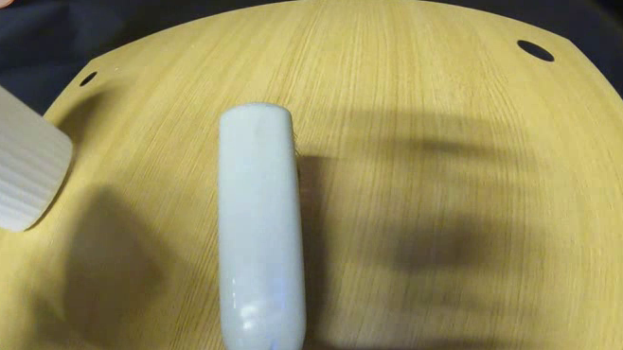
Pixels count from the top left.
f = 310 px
the surface at (32, 269) or the surface at (279, 177) nearer camera ... the surface at (279, 177)
depth at the surface at (176, 110) ... 26.7 centimeters
the surface at (495, 203) depth ... 15.7 centimeters
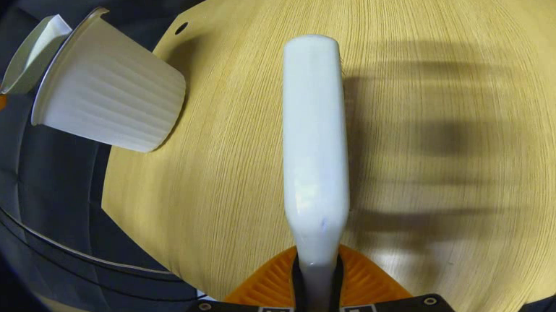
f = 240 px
the surface at (185, 142) or the surface at (361, 73) nearer camera ... the surface at (361, 73)
depth at the surface at (262, 160) ... 23.3 centimeters
the surface at (258, 48) depth ... 28.2 centimeters
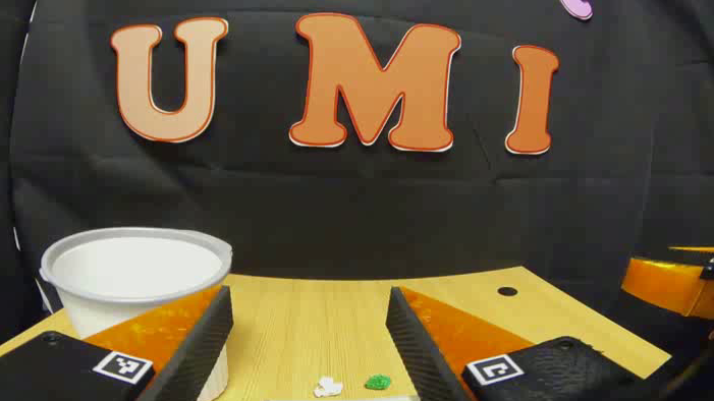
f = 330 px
the surface at (460, 356) or the surface at (455, 40) nearer camera ... the surface at (460, 356)
depth at the surface at (220, 62) ... 58.2 centimeters
the surface at (201, 63) depth ... 57.3 centimeters
